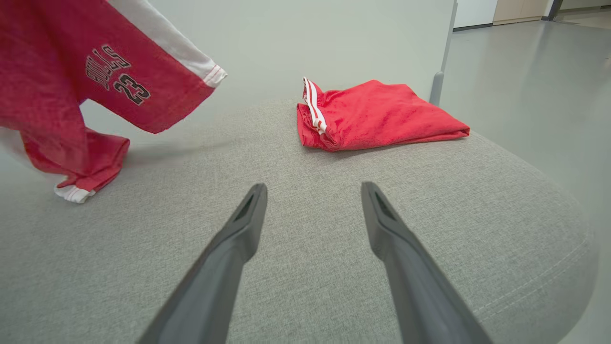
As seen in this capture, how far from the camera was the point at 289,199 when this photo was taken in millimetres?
242

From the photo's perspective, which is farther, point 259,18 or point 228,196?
point 259,18

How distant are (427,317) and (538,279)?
0.19m

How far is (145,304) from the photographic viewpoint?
177 mm

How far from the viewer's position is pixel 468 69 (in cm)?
194.4

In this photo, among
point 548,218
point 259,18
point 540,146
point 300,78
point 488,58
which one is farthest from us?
point 488,58

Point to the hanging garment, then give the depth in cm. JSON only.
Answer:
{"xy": [47, 71], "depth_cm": 21.4}

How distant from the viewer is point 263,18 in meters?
0.66

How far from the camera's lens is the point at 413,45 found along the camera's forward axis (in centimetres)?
83.3

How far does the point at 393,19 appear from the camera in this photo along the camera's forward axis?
30.04 inches

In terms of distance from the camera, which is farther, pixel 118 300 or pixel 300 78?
pixel 300 78

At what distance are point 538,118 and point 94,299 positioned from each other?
185.9 cm

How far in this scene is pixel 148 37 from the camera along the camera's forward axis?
0.726 feet

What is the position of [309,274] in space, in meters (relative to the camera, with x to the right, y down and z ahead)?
(0.003, 0.081, 0.186)

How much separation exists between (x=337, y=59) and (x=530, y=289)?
30.45 inches

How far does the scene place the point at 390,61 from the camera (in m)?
0.85

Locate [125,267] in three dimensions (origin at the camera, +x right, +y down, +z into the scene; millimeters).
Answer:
(-154, 83, 198)

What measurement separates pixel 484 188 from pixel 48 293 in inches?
16.15
